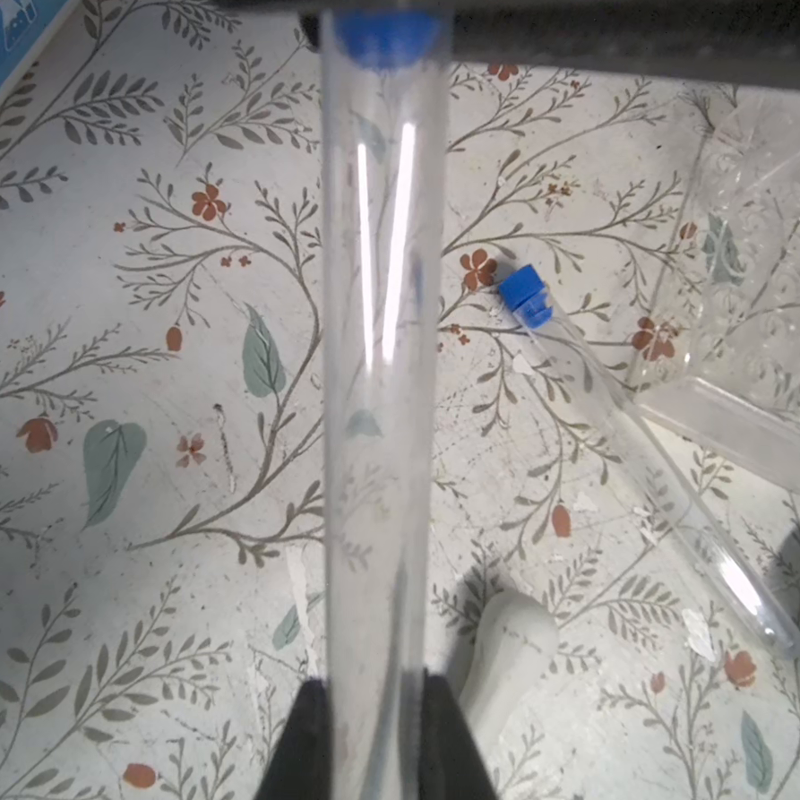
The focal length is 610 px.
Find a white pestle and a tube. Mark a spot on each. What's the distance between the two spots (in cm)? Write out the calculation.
White pestle: at (516, 626), depth ~ 18.7 cm
Tube: at (677, 514), depth ~ 22.5 cm
Offset across the image ~ 7.3 cm
Depth offset = 22.5 - 18.7 = 3.8 cm
Straight-line distance = sqrt(offset across the image**2 + depth offset**2) = sqrt(7.3**2 + 3.8**2) = 8.2 cm
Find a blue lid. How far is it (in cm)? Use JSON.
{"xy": [522, 290], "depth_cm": 22.5}
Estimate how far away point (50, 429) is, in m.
0.202
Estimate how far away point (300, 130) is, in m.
0.240
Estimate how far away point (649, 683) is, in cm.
21.1
